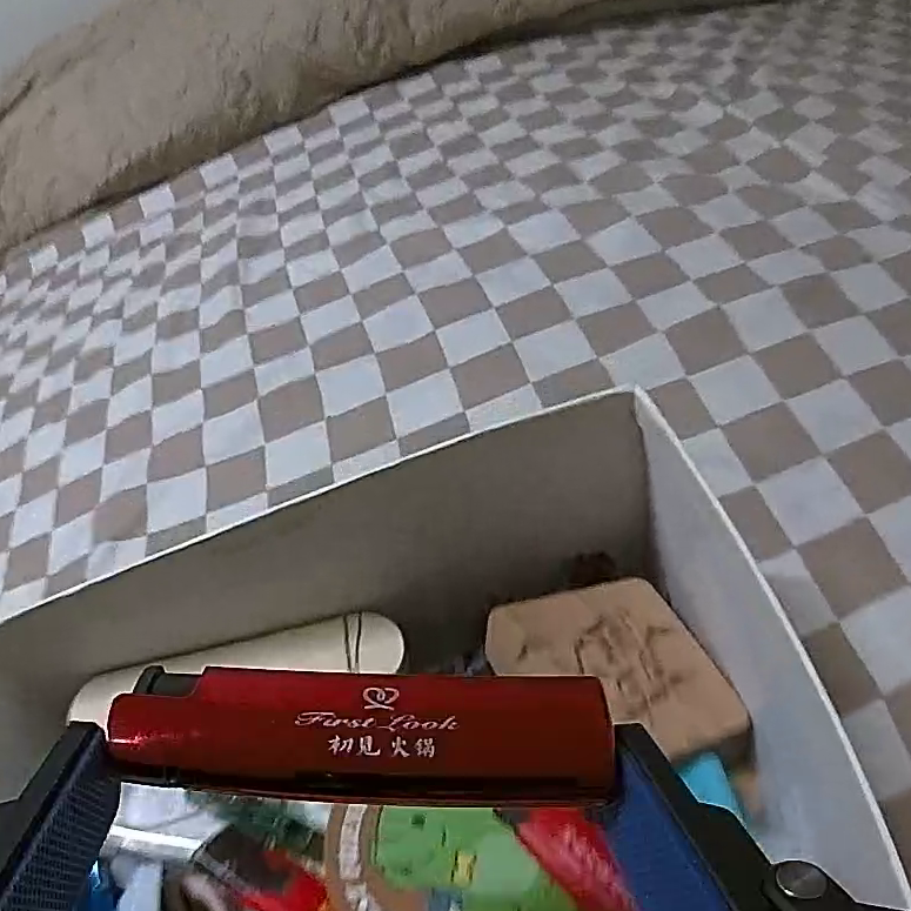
> To grasp the red lighter at (x=359, y=738), what opening width is needed? Use millimeters. Roughly is fine. Just the number.
20
> How much distance separates the camera from the box at (x=294, y=533)? Use millimeters. Roughly is fine. Just the number.
238
> In this picture, how far from the camera is the red lighter at (x=359, y=738)? Use millimeters. Roughly is fine. Just the number.
107
